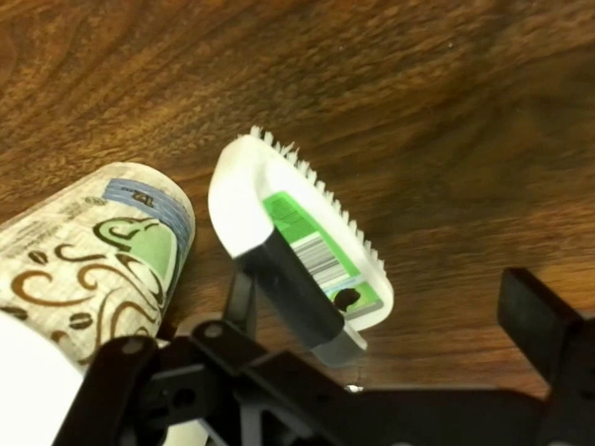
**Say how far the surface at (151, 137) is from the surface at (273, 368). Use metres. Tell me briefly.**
distance from the surface at (151, 137) to the surface at (273, 368) is roughly 0.154 m

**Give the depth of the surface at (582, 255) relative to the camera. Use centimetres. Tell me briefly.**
The surface at (582, 255) lies at roughly 21.0 cm from the camera.

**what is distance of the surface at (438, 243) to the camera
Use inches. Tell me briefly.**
The distance between the lens and the surface at (438, 243) is 8.6 in.

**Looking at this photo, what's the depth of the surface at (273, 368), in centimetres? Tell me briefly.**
The surface at (273, 368) lies at roughly 9.2 cm from the camera.

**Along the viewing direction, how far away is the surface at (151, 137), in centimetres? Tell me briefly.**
Along the camera's viewing axis, the surface at (151, 137) is 21.4 cm out.

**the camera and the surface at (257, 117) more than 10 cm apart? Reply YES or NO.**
YES

